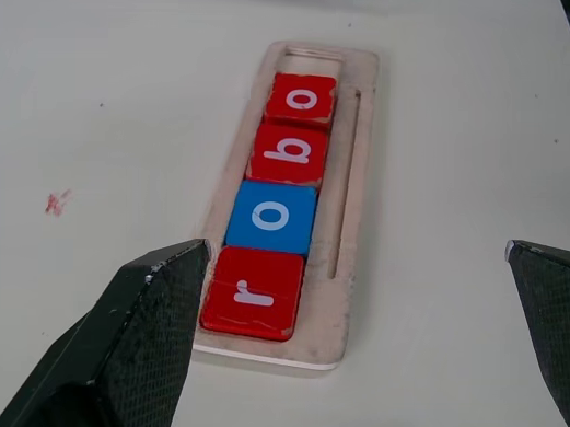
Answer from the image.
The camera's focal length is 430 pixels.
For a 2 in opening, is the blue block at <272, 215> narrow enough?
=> Yes.
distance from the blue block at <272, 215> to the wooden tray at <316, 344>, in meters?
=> About 0.053 m, straight-line.
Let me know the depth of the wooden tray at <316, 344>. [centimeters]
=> The camera is 14.9 cm from the wooden tray at <316, 344>.
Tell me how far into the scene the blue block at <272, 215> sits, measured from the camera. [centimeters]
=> Around 17.1 cm.
